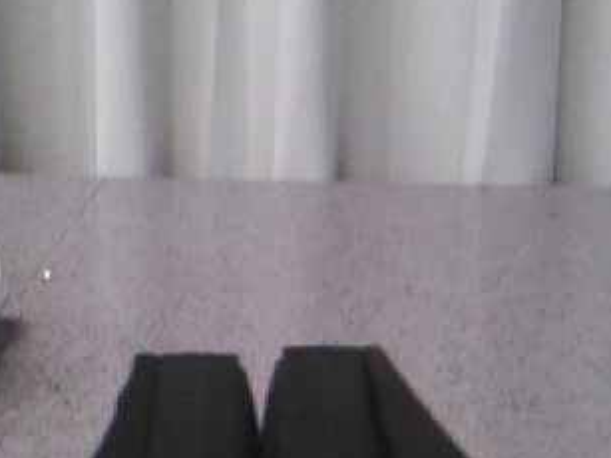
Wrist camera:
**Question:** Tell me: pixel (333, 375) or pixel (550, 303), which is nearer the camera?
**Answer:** pixel (333, 375)

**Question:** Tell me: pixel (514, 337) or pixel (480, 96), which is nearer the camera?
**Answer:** pixel (514, 337)

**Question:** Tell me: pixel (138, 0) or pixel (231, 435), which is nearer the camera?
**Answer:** pixel (231, 435)

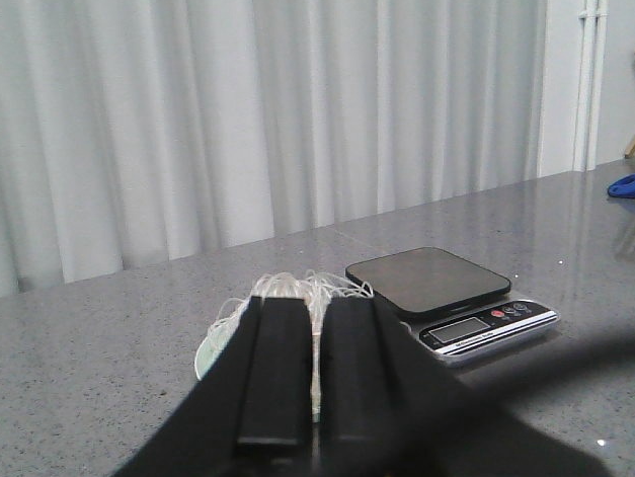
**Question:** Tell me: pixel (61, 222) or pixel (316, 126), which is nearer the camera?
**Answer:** pixel (61, 222)

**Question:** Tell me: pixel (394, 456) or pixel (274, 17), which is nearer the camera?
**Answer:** pixel (394, 456)

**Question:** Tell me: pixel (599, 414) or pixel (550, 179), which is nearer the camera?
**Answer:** pixel (599, 414)

